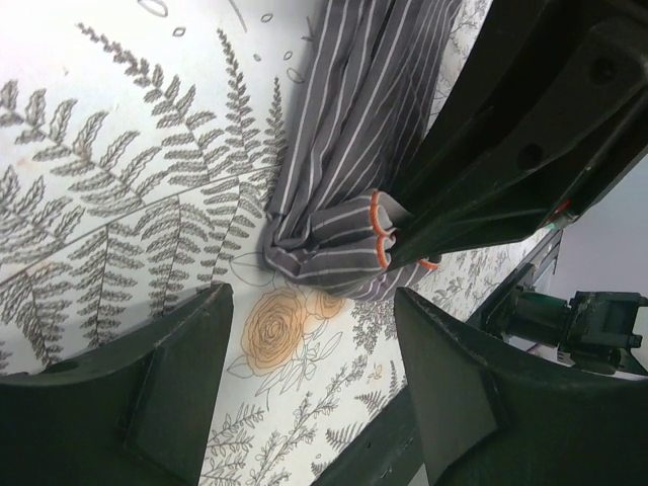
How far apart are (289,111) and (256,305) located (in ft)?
0.264

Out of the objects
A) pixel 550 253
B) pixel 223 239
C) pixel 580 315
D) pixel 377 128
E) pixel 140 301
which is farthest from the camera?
pixel 550 253

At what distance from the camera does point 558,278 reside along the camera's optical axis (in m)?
0.735

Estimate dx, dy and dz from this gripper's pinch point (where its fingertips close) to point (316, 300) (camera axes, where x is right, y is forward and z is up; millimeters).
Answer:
(2, 49, -9)

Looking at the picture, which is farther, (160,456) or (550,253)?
(550,253)

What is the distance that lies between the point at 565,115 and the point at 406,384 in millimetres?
237

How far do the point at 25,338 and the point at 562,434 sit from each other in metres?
0.122

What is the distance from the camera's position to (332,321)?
0.213 m

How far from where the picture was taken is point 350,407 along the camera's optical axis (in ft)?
0.818

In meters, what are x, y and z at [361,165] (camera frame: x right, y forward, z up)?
(0.021, 0.179, 0.037)

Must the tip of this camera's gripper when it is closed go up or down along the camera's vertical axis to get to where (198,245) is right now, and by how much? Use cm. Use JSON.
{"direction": "up", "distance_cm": 1.8}

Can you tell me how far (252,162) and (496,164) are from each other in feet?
0.301

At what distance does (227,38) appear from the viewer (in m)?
0.132

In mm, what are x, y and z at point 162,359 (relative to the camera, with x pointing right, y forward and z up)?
(-32, 83, -24)

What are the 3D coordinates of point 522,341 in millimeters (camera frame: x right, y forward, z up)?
(274, 522, -126)

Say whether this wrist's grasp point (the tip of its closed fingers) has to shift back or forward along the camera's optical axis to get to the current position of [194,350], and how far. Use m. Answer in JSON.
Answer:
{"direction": "back", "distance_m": 0.044}

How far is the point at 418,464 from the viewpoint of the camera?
0.373 meters

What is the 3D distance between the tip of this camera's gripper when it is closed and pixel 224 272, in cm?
3.4

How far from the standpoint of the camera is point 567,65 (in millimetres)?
123

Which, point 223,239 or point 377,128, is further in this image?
point 377,128

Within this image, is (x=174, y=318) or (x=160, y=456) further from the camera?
(x=174, y=318)

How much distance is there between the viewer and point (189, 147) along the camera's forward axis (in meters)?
0.129

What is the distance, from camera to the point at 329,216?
16.5 cm

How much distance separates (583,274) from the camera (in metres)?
0.702

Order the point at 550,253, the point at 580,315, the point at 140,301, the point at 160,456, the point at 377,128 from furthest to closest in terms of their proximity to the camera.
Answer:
the point at 550,253
the point at 580,315
the point at 377,128
the point at 140,301
the point at 160,456

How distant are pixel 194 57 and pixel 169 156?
32mm
